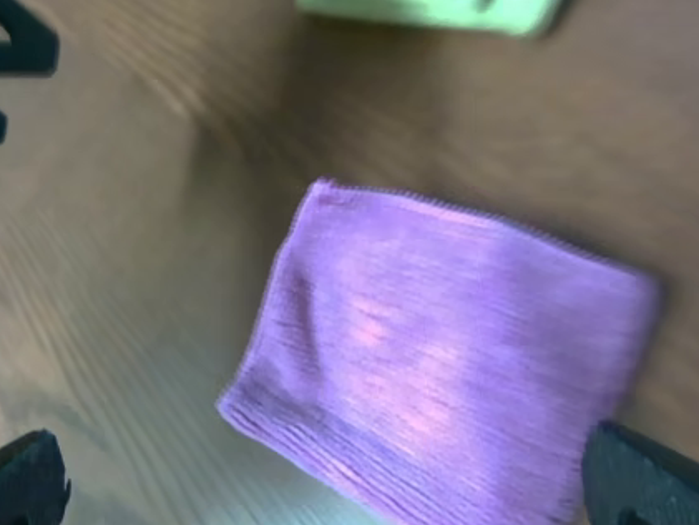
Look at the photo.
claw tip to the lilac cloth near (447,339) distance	4.9 inches
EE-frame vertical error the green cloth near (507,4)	up 3.2 inches
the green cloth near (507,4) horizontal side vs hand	right
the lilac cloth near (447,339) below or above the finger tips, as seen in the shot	above
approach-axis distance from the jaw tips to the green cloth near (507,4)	9.1 inches
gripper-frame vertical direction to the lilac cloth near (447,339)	down
